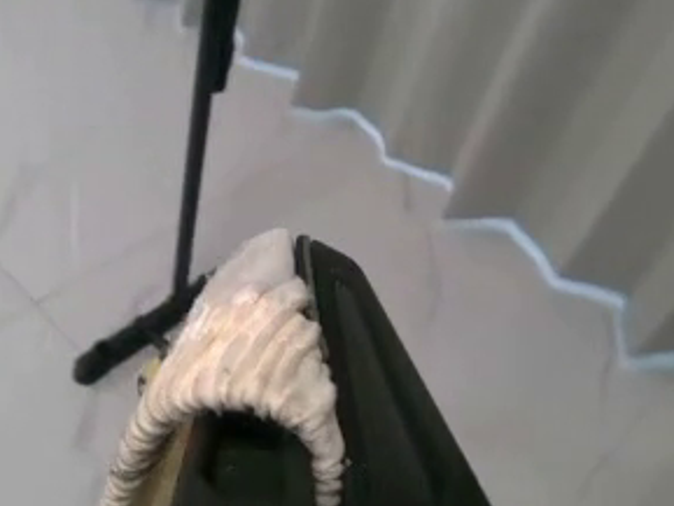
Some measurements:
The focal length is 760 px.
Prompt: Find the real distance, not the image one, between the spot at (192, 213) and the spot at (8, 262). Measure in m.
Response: 0.38 metres.

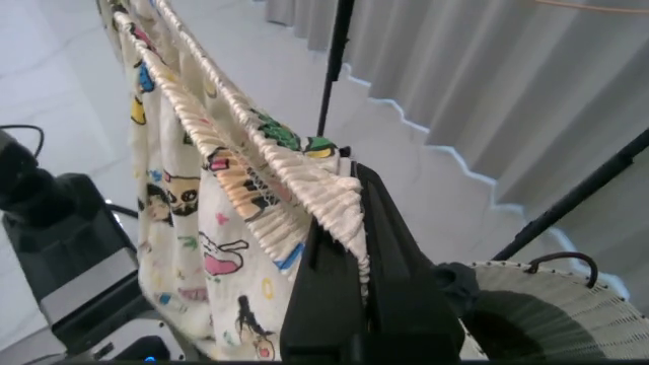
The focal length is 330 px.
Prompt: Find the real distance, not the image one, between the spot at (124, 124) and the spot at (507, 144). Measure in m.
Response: 1.62 metres.

